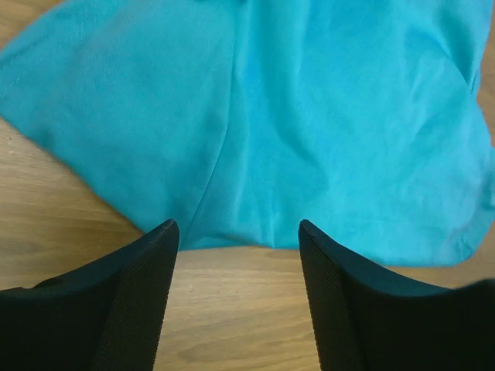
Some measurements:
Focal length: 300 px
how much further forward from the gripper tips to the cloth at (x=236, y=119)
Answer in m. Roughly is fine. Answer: 0.09 m.
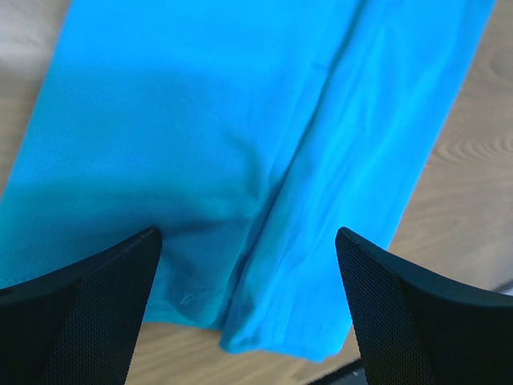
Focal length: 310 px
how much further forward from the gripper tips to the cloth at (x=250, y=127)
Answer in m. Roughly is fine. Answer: 0.05 m.
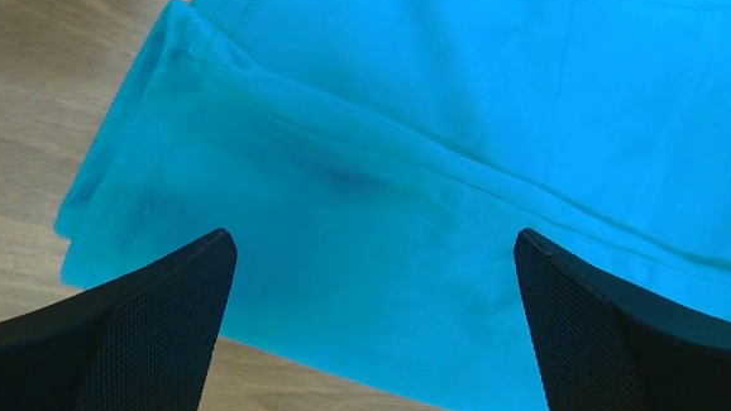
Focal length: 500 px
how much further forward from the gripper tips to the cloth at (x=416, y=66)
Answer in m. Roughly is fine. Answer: 0.08 m.
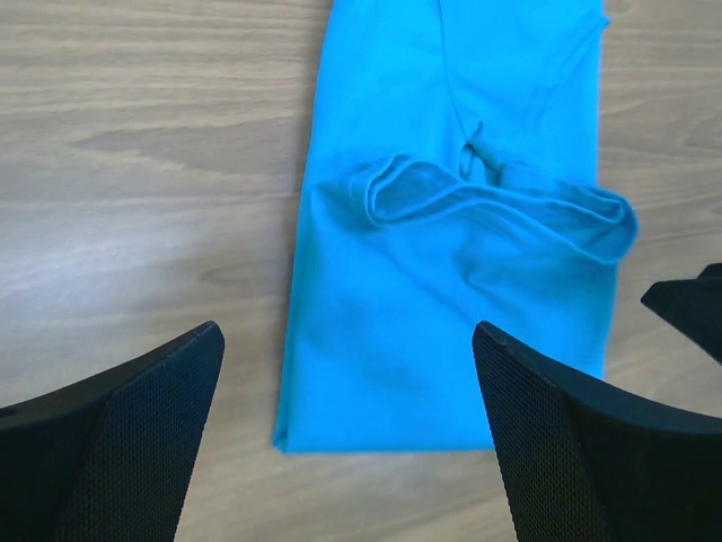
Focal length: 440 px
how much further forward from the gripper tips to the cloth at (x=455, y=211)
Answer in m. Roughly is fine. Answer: 0.11 m.
